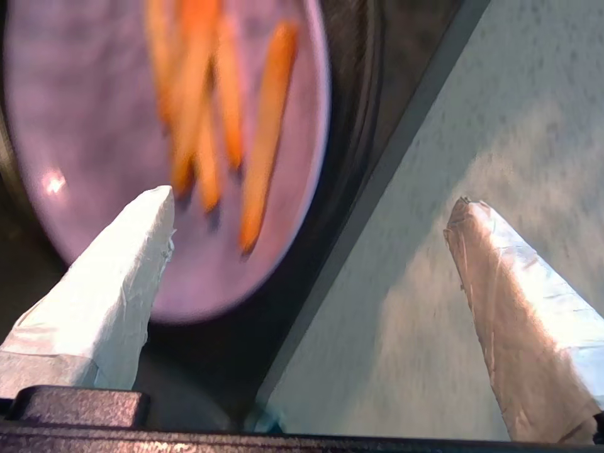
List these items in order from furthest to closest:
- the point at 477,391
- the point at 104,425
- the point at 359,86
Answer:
the point at 477,391
the point at 359,86
the point at 104,425

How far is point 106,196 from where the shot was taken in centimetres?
24.2

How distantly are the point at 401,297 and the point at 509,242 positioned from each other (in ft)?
0.393

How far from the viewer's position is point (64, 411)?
0.057 metres

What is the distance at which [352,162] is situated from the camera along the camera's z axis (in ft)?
0.555

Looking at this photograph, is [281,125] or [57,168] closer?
[281,125]

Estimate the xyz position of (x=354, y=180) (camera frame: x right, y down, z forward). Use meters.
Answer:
(0.022, -0.019, 0.172)

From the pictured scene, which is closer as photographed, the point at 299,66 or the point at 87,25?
the point at 299,66

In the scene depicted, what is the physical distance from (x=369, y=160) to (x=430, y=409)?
142mm

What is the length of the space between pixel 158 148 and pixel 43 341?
6.69 inches

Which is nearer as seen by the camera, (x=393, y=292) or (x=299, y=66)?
(x=299, y=66)

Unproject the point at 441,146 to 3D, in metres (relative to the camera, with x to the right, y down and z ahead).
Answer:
(0.064, -0.037, 0.193)

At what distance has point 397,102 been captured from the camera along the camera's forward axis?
0.156m

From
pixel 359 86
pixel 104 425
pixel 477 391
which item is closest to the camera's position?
pixel 104 425

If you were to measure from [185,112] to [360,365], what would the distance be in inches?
6.61

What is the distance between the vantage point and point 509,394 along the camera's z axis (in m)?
0.091

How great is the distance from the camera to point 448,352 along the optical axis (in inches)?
8.24

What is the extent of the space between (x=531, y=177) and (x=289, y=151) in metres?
0.103

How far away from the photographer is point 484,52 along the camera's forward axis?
17.8cm

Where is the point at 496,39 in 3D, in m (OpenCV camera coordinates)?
(0.081, -0.078, 0.175)

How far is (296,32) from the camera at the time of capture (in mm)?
157

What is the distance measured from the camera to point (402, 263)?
21.2 centimetres

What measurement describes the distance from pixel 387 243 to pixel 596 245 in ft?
0.285
